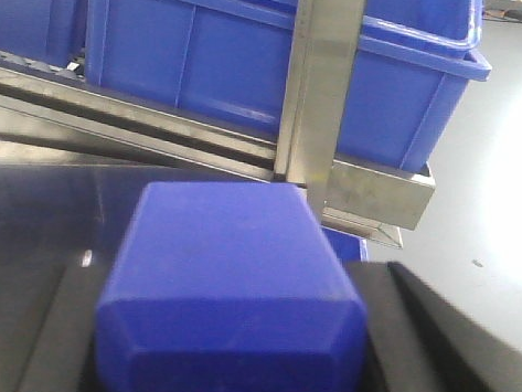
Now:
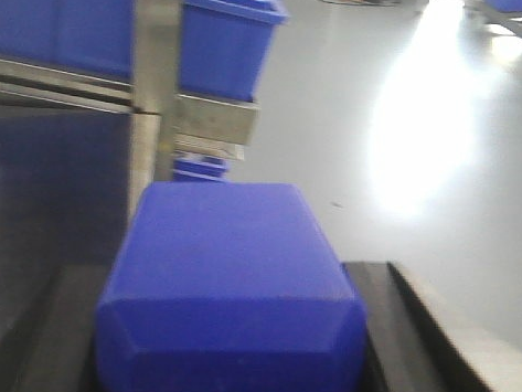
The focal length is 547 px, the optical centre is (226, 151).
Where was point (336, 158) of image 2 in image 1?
[474, 204]
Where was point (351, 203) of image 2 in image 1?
[494, 264]
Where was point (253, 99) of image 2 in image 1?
[427, 171]
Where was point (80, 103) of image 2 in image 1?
[209, 162]
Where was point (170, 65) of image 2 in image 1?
[330, 127]
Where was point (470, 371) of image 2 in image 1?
on the gripper
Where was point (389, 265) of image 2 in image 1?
on the gripper
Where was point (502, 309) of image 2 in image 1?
out of view
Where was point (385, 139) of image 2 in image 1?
out of view
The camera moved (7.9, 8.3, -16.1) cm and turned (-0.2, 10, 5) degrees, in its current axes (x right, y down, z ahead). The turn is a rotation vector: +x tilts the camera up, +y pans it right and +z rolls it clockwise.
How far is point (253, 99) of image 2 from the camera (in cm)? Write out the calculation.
Match in image 1: (427, 171)
Lens distortion: small
Without the rotation = (427, 171) rotated by (0.2, -10, -5) degrees = (325, 155)
Parallax in x = 325 - 253 = 72 px
Pixels from centre = 325 - 226 = 99 px
Depth = (focal length * move right - pixels from centre * move ahead) / parallax = (547 * 7.9 - 99 * (-16.1)) / 72 = (4321.3 - (-1593.9)) / 72 = 5915.2 / 72 = 82.2 cm
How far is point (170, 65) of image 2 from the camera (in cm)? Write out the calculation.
Match in image 1: (330, 127)
Lens distortion: small
Without the rotation = (330, 127) rotated by (0.2, -10, -5) degrees = (231, 121)
Parallax in x = 231 - 170 = 61 px
Pixels from centre = 231 - 226 = 5 px
Depth = (focal length * move right - pixels from centre * move ahead) / parallax = (547 * 7.9 - 5 * (-16.1)) / 61 = (4321.3 - (-80.5)) / 61 = 4401.8 / 61 = 72.2 cm
